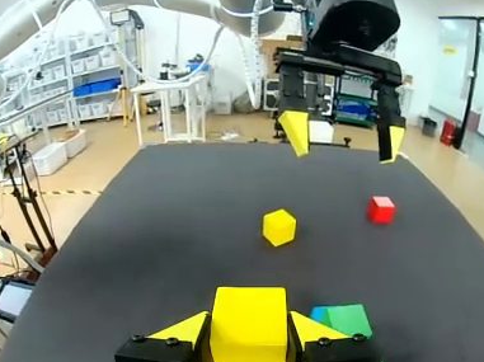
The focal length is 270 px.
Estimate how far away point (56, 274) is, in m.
0.265
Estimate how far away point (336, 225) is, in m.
0.376
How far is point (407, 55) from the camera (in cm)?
345.0
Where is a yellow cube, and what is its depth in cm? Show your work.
Pixel: (280, 224)
Opposite edges: (274, 211), (285, 243)
Size in pixels = sqrt((285 - 274)^2 + (243 - 211)^2) = 34 px
Real size: about 4.3 cm
Distance from the camera = focal length * real size / size in pixels = 270 * 4.3 / 34 = 34.1 cm
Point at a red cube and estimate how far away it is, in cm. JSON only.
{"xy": [381, 207], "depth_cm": 37.0}
